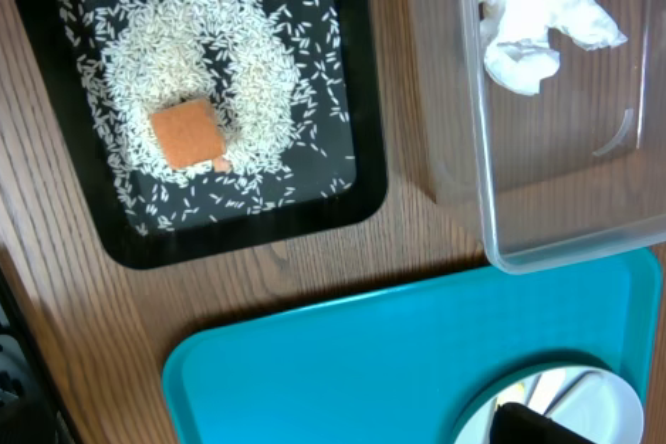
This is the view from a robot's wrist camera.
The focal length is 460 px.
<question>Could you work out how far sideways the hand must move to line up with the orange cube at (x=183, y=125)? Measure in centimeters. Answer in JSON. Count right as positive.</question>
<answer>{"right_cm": -5.4}</answer>
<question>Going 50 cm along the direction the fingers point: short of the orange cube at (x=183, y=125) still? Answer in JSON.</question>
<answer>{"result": false}</answer>
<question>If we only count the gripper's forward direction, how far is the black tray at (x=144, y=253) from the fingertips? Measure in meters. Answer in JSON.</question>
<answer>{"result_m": 0.222}</answer>
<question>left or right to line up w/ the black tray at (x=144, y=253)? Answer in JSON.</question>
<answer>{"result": "left"}</answer>
